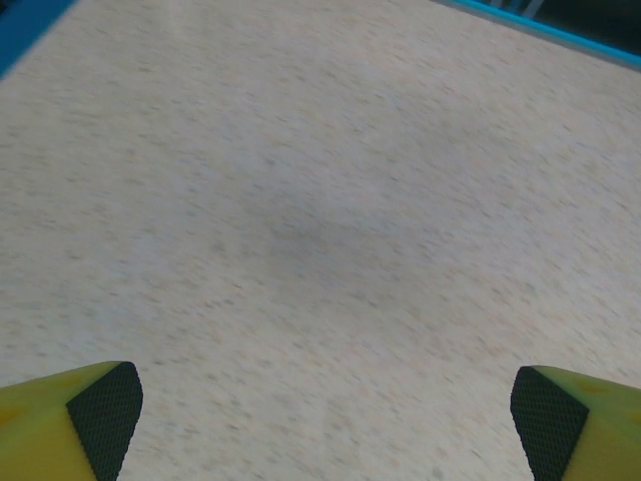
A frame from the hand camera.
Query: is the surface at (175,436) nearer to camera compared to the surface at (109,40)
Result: yes
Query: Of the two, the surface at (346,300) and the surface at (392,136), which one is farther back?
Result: the surface at (392,136)
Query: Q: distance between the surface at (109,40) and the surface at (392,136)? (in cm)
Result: 25.6 cm
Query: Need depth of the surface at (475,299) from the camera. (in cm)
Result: 27.1 cm
